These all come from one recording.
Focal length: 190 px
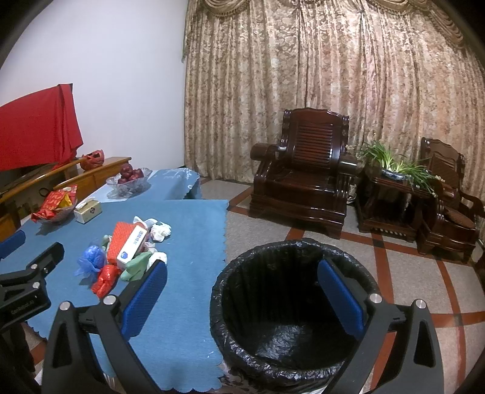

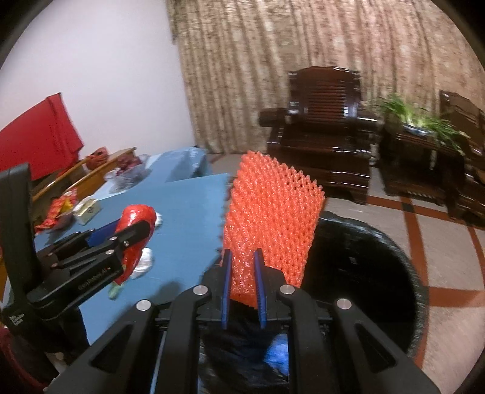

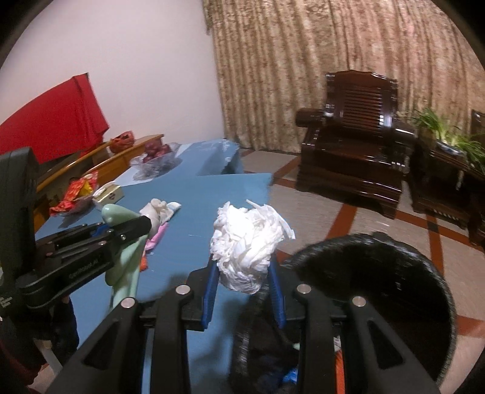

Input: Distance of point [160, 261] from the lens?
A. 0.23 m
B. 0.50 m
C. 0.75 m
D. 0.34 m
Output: D. 0.34 m
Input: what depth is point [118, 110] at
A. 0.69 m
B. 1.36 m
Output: B. 1.36 m
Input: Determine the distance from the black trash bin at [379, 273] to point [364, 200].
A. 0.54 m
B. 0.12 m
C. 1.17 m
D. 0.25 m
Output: C. 1.17 m
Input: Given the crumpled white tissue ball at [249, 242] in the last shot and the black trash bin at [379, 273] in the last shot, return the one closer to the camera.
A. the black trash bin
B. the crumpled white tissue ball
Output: B. the crumpled white tissue ball
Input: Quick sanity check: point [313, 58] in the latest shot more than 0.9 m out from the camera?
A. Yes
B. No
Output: A. Yes
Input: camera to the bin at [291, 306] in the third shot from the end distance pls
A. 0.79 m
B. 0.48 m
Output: B. 0.48 m
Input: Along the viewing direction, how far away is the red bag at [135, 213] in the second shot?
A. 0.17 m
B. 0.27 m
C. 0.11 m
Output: A. 0.17 m
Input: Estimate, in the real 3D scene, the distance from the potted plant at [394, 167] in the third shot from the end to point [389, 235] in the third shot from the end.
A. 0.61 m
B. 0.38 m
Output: A. 0.61 m
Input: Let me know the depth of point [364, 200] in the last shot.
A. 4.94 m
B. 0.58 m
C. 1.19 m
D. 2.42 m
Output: C. 1.19 m
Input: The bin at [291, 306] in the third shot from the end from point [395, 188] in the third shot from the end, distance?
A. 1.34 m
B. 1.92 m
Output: A. 1.34 m
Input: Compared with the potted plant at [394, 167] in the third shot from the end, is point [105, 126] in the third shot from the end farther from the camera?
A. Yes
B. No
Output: A. Yes
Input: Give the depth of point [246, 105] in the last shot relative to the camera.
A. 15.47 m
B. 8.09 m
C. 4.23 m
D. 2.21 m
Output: D. 2.21 m
